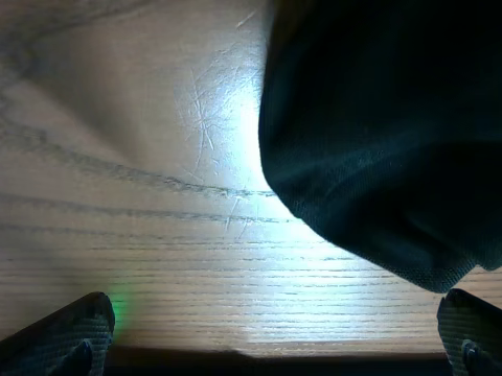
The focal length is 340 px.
1. Up or down from the gripper's aim in the wrist cam: how far to the black garment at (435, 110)?
Up by 49 millimeters
2. Left or right: where is the black garment relative to the jaws?
Right
3. How far is the black garment in front of your fingers, counting only the direction they point?
Approx. 28 millimeters
